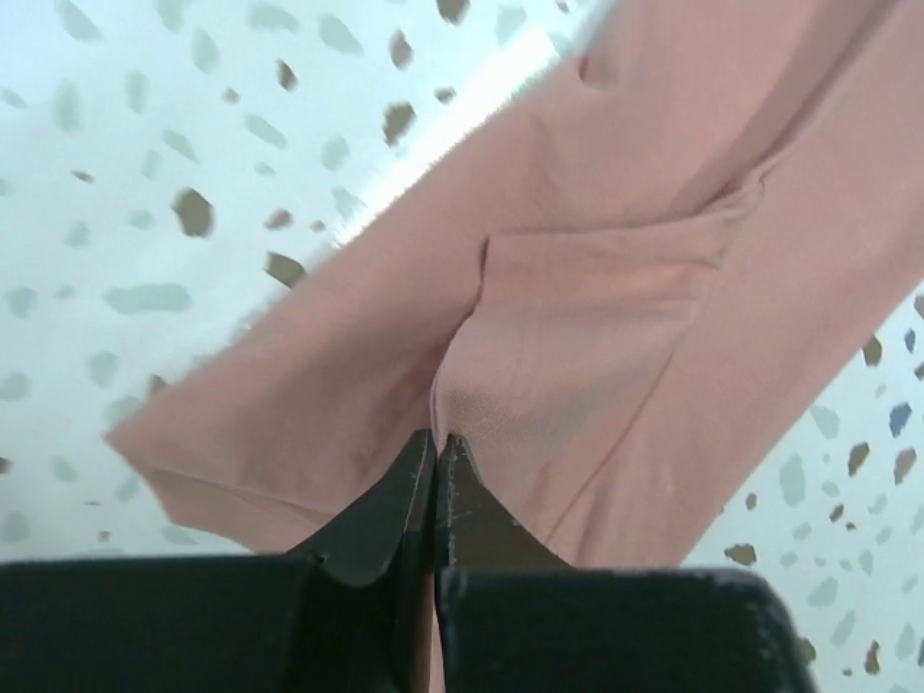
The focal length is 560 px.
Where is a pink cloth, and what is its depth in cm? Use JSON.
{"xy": [633, 275], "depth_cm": 25.6}
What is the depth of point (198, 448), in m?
0.217
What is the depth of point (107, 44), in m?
0.214
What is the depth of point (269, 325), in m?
0.221
